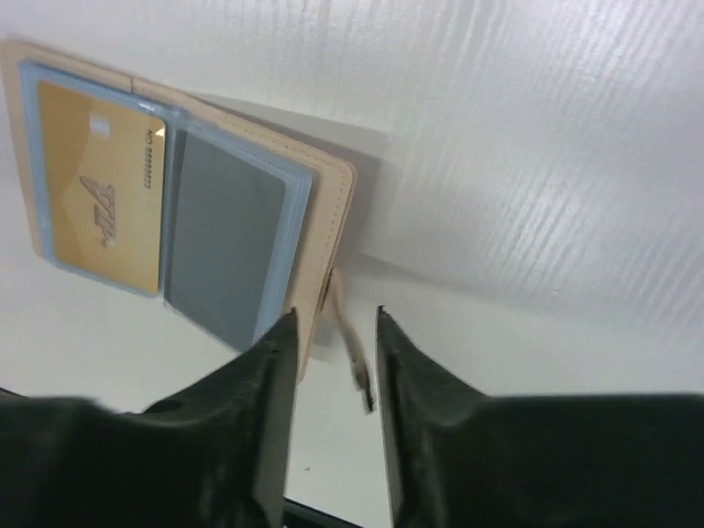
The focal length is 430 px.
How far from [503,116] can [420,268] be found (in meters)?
0.065

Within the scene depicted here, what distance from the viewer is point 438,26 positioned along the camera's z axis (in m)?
0.136

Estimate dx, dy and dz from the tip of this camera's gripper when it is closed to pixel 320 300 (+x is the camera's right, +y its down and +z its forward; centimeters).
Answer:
(-0.9, -0.5, 4.1)

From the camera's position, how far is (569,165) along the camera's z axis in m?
0.145

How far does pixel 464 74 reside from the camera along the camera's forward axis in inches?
5.51

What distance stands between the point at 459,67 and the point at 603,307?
10.4cm

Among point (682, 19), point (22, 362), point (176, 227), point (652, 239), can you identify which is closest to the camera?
point (682, 19)

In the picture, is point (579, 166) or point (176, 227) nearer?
point (579, 166)

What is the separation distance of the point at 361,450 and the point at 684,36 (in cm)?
22.0

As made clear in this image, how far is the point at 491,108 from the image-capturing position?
0.143 metres

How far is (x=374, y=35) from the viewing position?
141 millimetres

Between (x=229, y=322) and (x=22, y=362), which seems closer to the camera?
(x=229, y=322)

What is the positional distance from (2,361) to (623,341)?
0.354 meters

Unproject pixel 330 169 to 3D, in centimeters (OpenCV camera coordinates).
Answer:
(-0.9, -3.6, 16.3)

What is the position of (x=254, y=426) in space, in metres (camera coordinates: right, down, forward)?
(-0.018, 0.029, 0.079)

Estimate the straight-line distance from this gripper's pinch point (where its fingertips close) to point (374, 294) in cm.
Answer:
4.1

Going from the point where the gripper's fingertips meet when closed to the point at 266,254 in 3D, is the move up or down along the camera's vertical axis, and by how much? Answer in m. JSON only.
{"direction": "up", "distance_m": 0.025}

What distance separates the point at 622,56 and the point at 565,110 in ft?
0.066

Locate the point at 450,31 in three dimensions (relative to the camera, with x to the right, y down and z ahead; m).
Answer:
(0.030, -0.074, 0.136)

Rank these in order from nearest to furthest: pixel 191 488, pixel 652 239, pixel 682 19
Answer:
pixel 191 488
pixel 682 19
pixel 652 239

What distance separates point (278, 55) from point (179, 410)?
0.127m

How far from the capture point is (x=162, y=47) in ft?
0.524

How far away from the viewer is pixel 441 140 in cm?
15.1

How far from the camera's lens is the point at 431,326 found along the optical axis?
187 mm

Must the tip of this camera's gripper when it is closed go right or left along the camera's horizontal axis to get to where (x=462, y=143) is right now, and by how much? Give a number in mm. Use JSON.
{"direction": "right", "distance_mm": 43}

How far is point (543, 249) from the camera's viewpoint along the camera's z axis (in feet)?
0.524

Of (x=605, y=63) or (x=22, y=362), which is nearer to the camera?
(x=605, y=63)
